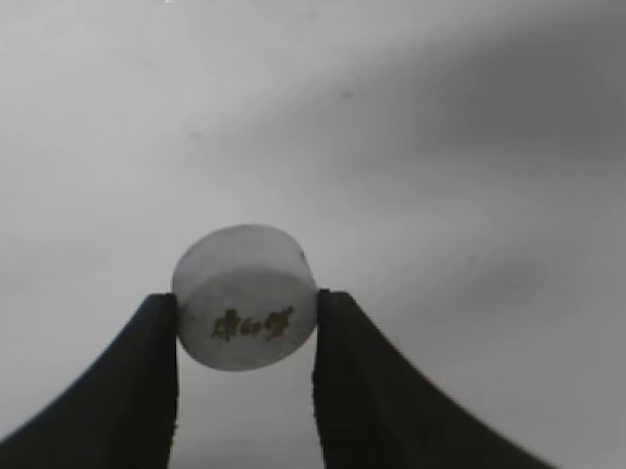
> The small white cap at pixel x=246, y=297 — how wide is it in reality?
Best guess: 0.026 m.
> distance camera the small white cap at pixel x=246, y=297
Approximately 0.107 m.
